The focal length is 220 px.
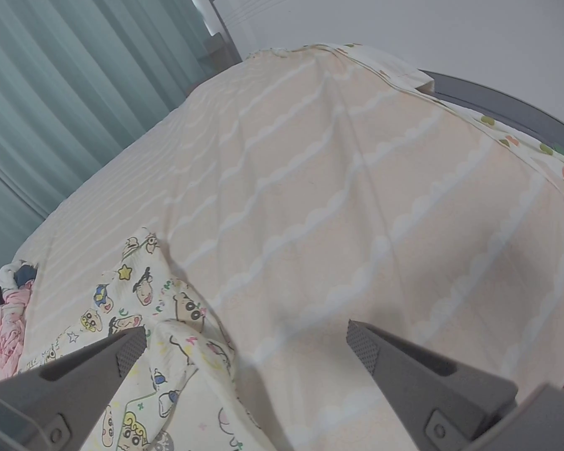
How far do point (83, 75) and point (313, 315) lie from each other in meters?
1.618

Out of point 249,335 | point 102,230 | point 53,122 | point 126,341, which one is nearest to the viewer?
point 126,341

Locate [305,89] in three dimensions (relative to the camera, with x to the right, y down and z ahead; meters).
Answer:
(0.044, -0.216, 0.314)

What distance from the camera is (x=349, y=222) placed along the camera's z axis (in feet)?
0.689

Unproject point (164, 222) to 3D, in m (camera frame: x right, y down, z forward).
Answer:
(-0.203, -0.005, 0.341)

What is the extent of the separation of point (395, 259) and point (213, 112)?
0.464 meters

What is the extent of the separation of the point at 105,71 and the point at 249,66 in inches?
42.19

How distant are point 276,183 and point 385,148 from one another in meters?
0.136

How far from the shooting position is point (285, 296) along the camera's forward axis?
0.648 ft

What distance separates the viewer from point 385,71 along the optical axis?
300 mm

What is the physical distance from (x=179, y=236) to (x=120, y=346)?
265mm

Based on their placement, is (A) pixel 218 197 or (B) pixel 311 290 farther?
(A) pixel 218 197

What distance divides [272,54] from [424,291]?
0.669m

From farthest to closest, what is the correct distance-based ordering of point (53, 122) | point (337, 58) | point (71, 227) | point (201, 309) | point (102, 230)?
point (53, 122), point (71, 227), point (102, 230), point (337, 58), point (201, 309)

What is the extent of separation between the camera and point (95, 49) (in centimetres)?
71.9

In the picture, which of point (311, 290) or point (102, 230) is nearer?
point (311, 290)

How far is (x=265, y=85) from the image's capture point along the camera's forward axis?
351 millimetres

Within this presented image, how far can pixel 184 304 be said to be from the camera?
0.226 meters

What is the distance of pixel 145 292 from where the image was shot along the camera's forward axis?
252 mm

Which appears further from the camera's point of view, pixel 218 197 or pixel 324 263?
pixel 218 197

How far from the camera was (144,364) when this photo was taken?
0.195 m

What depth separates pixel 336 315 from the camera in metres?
0.174

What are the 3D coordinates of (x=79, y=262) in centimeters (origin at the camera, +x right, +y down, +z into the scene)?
(-48.8, 9.6, 38.3)
